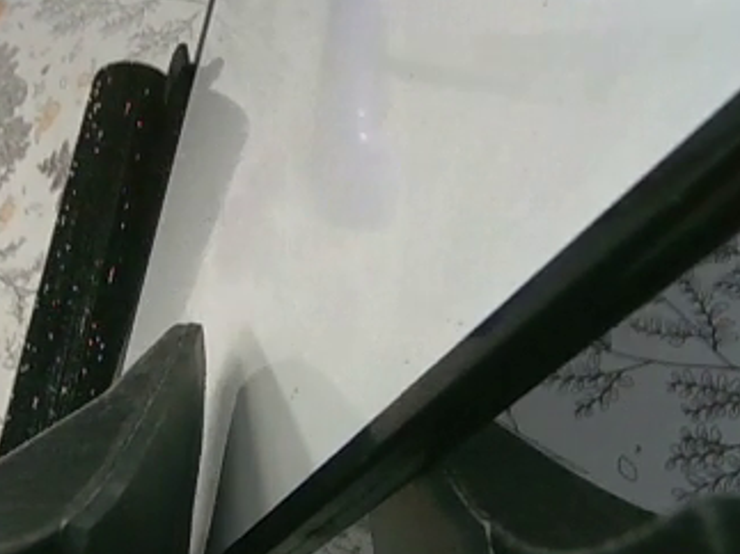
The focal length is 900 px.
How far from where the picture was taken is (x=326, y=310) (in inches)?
4.87

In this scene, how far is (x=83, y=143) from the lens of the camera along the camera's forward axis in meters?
0.364

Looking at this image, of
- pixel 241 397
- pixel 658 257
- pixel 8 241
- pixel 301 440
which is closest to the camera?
pixel 658 257

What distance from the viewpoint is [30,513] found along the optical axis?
0.233 feet

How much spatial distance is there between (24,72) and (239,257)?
37.5cm

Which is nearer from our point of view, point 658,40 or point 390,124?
point 658,40

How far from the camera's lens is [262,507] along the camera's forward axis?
0.389 ft

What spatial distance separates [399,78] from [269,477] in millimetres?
59

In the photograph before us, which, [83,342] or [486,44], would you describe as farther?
[83,342]

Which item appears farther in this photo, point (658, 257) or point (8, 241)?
point (8, 241)

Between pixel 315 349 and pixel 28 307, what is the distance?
1.026ft

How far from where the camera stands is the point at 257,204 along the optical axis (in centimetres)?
17.9

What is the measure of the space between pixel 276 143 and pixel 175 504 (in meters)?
0.090

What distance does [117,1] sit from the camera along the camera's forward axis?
1.547 ft

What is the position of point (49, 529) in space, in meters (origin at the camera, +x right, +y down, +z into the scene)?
(-0.023, 0.018, 0.064)

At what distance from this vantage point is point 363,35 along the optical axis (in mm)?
154

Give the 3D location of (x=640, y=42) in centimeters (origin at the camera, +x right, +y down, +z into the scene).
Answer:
(2.3, -2.0, 7.9)

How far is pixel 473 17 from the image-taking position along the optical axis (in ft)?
0.375

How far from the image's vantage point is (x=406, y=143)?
0.119 metres

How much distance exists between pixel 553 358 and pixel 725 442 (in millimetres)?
171

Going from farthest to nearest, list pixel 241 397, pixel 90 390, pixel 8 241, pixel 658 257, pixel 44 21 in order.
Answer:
pixel 44 21, pixel 8 241, pixel 90 390, pixel 241 397, pixel 658 257

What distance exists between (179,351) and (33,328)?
0.223 m

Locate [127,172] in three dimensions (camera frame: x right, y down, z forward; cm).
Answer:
(-9.8, -4.2, 35.3)
